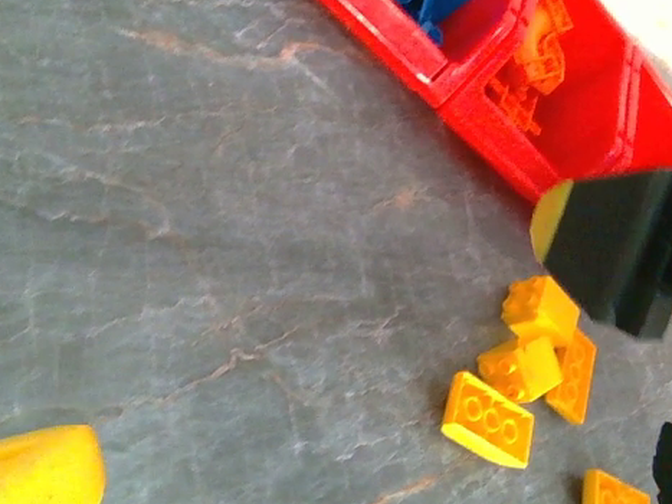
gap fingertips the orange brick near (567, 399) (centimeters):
33.2
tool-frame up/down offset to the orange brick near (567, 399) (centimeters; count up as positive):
-19.4
